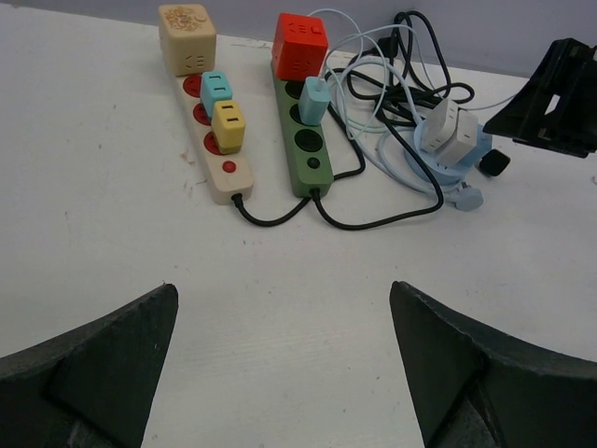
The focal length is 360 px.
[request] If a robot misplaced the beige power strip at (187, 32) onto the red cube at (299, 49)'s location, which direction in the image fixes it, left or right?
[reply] Left.
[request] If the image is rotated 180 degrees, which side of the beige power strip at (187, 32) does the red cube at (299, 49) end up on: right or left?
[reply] Left.
